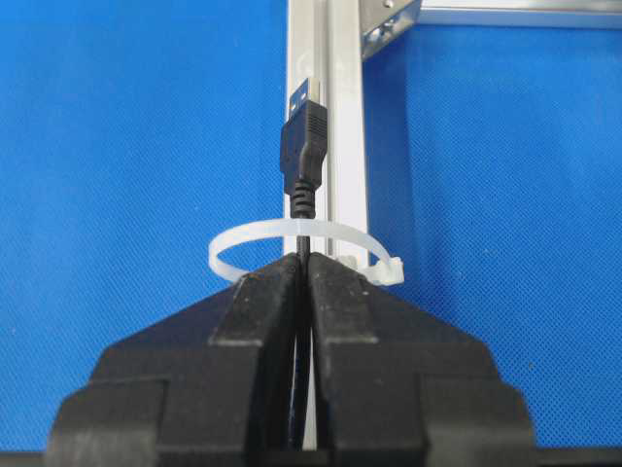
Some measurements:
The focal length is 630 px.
The spot at pixel (145, 392) lies at roughly 8.2 centimetres from the camera.
The spot at pixel (62, 293) lies at roughly 23.0 centimetres from the camera.
The spot at pixel (174, 270) lies at roughly 23.5 centimetres from the camera.
The spot at pixel (226, 164) lies at roughly 25.6 centimetres from the camera.
